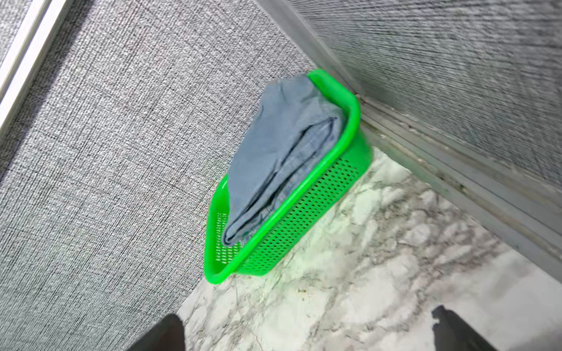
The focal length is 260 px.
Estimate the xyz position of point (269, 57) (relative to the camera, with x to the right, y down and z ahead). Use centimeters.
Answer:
(-2.0, -22.8, 55.4)

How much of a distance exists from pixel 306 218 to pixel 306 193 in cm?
5.8

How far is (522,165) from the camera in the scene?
270mm

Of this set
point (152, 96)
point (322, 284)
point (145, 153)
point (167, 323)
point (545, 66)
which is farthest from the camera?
point (145, 153)

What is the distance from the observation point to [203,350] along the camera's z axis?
0.550 metres

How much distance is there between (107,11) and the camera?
47.7 cm

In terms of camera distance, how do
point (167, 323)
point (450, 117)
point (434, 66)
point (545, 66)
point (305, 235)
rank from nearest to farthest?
point (167, 323)
point (545, 66)
point (434, 66)
point (450, 117)
point (305, 235)

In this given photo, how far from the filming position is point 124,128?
1.852ft

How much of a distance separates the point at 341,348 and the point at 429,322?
0.377 ft

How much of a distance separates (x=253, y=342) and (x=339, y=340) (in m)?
0.187

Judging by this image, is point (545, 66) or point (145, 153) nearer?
point (545, 66)

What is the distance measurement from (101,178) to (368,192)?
553 mm

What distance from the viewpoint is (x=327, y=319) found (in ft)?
1.122

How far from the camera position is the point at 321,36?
492mm

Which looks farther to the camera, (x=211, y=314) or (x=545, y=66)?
(x=211, y=314)

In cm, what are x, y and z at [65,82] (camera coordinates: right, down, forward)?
(-37.9, -15.3, 51.2)

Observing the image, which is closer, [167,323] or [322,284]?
[167,323]

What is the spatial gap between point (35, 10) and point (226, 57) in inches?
10.84

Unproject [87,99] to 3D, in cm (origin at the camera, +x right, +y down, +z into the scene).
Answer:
(-35.6, -13.1, 53.1)

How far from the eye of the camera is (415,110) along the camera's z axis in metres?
0.407

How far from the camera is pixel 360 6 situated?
275mm

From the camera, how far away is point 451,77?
242 millimetres

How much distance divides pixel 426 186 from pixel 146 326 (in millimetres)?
841
